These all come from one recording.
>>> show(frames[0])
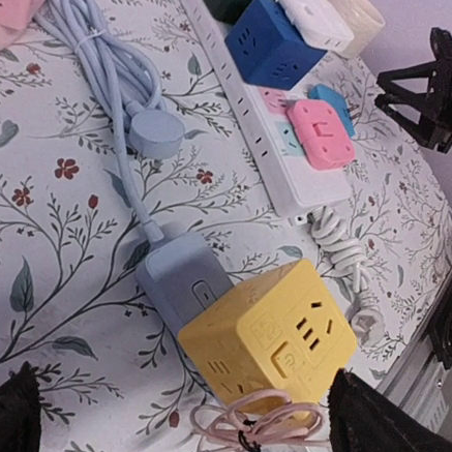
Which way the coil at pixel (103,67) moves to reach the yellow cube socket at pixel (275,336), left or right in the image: right.
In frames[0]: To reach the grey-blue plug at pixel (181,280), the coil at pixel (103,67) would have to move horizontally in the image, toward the right.
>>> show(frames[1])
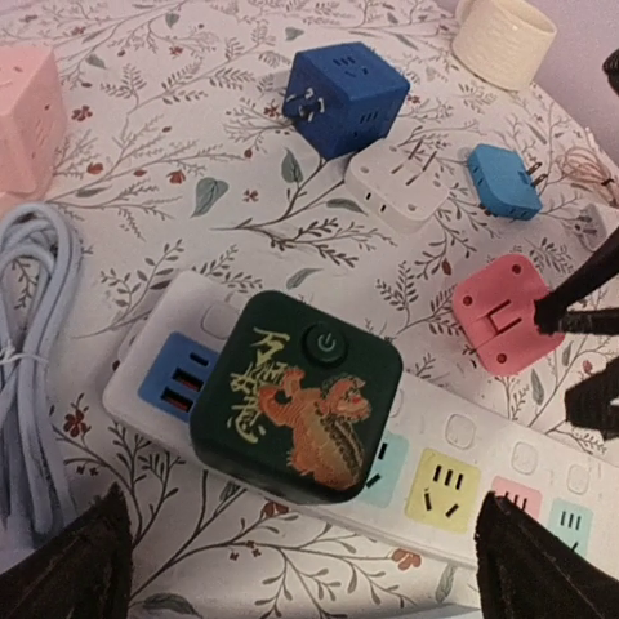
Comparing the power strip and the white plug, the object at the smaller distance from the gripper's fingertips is the power strip.
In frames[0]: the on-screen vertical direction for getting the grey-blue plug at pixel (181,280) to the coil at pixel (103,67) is up
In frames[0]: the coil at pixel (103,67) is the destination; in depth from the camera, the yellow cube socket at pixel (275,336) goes farther
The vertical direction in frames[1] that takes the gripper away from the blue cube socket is down.
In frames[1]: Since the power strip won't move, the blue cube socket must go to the right in the image to meet it.
